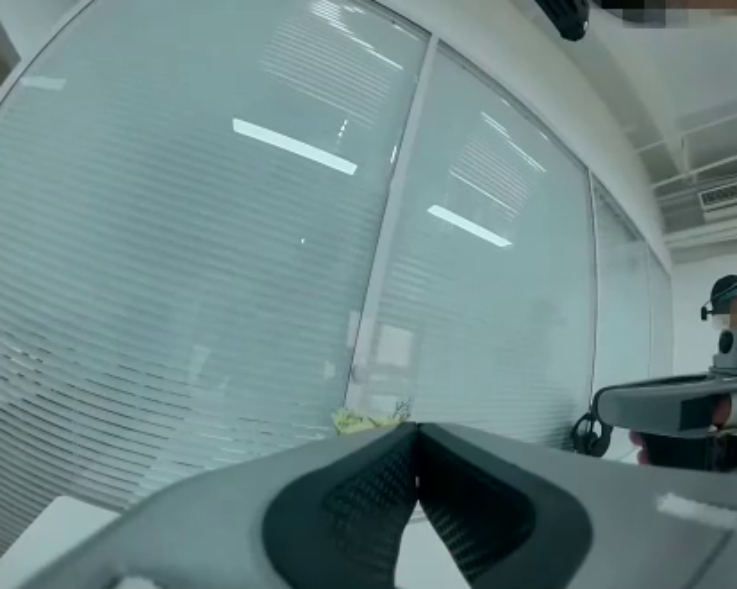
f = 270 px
The distance between the lens and point (x=623, y=215) is 1.28m.
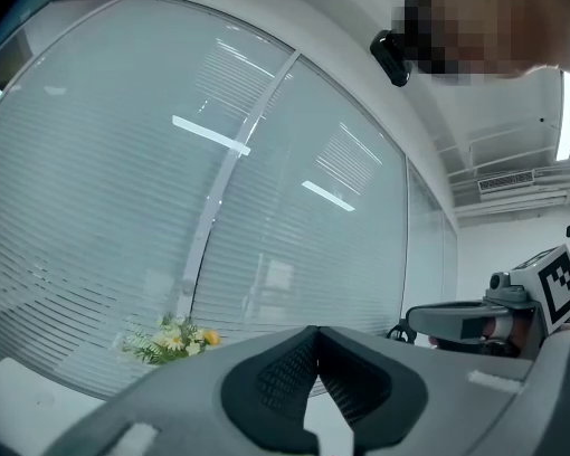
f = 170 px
The distance between the lens and point (x=245, y=169) is 0.51m.
